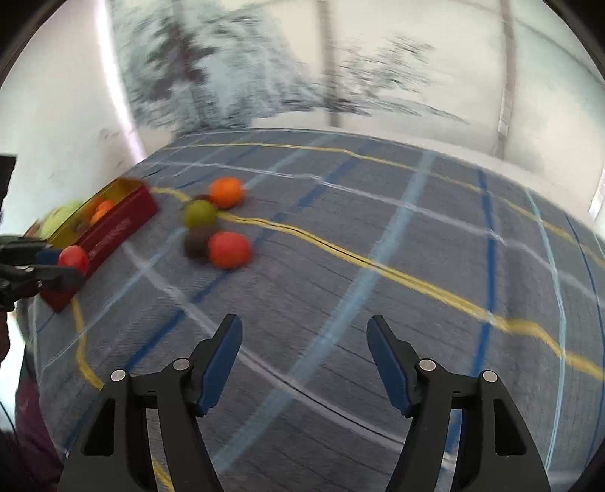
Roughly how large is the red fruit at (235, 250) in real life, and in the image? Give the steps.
Real size: about 3.7 cm
Opposite edges: (209, 250), (252, 250)
Size in the image = 252 - 209 = 43 px
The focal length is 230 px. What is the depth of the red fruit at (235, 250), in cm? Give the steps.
Distance from the camera = focal length * real size / size in the image = 230 * 3.7 / 43 = 19.8 cm
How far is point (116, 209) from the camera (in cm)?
23.5
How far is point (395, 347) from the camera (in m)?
0.08
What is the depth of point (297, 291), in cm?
17.6
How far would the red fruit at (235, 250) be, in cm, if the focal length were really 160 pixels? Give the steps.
Distance from the camera = focal length * real size / size in the image = 160 * 3.7 / 43 = 13.8 cm
